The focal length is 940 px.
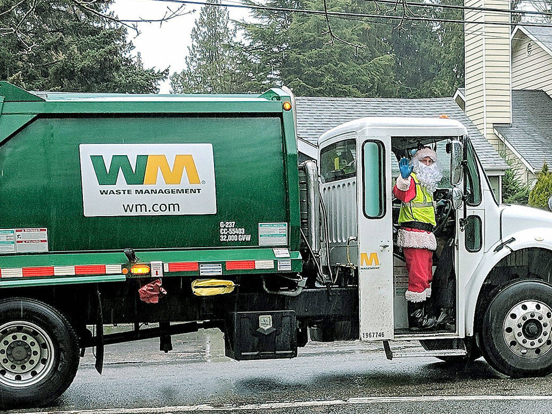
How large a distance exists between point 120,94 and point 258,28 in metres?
32.1

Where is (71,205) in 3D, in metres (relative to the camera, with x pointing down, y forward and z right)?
(-0.01, 8.30, -1.83)

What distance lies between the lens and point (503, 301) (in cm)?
917

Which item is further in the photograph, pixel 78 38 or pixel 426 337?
pixel 78 38

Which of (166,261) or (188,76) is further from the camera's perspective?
(188,76)

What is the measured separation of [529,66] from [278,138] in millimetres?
21763

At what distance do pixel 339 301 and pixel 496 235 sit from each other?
1694 millimetres

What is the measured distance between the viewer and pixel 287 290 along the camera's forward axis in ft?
29.5

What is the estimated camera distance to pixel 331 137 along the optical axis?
31.9 ft

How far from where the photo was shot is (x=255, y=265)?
8607 mm

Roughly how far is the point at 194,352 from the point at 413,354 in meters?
3.68

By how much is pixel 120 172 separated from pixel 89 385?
8.33 ft

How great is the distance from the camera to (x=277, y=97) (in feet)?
29.2

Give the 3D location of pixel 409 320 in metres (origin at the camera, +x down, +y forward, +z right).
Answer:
(1.13, 9.40, 1.33)

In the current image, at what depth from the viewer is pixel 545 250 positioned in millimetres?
9513

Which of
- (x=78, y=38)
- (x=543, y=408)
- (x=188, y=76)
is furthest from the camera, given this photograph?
(x=188, y=76)

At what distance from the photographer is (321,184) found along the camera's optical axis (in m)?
9.95

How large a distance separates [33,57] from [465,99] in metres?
11.9

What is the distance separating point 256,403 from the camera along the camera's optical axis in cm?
833

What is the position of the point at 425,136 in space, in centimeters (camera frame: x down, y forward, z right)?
(-68, 919, 145)

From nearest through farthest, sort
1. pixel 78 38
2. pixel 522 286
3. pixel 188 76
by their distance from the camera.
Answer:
1. pixel 522 286
2. pixel 78 38
3. pixel 188 76

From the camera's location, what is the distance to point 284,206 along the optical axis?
28.7ft
